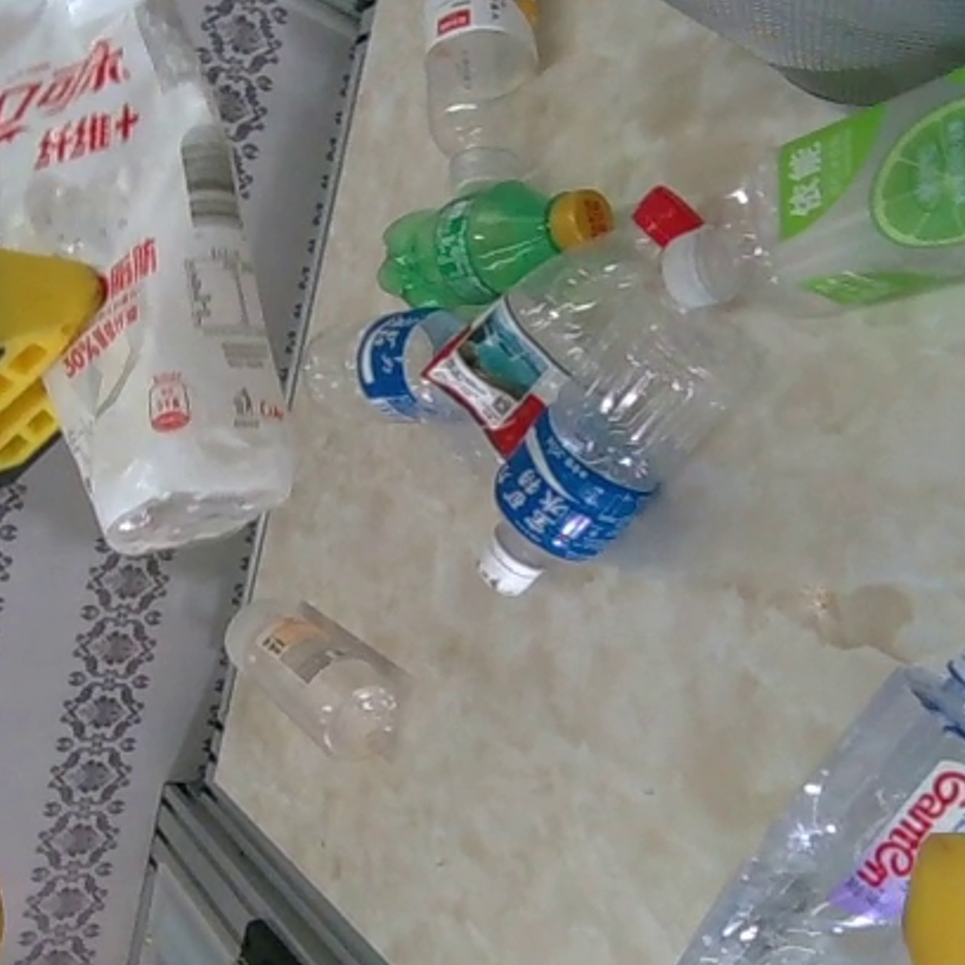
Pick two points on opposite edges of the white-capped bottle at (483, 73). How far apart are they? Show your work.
Real size ≈ 6.6 cm
Edges: (426, 73), (535, 73)
Size in the image = 535 - 426 = 109 px
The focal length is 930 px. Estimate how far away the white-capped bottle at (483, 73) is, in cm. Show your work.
Depth = focal length × real size / size in the image = 930 × 6.6 / 109 = 56.3 cm
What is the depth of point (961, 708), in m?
0.277
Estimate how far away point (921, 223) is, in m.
0.303
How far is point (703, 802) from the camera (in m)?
0.398
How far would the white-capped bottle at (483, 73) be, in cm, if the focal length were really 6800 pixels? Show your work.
Depth = focal length × real size / size in the image = 6800 × 6.6 / 109 = 411.7 cm
